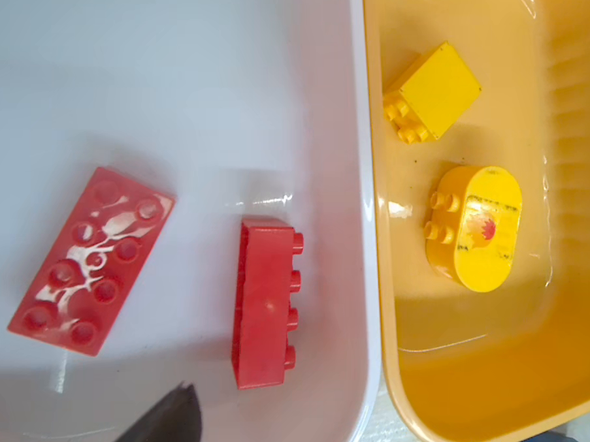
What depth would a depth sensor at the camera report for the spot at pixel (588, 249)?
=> About 24.3 cm from the camera.
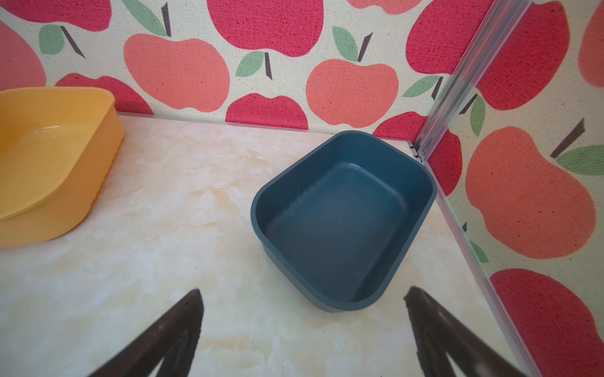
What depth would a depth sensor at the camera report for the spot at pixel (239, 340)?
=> About 20.9 cm from the camera.
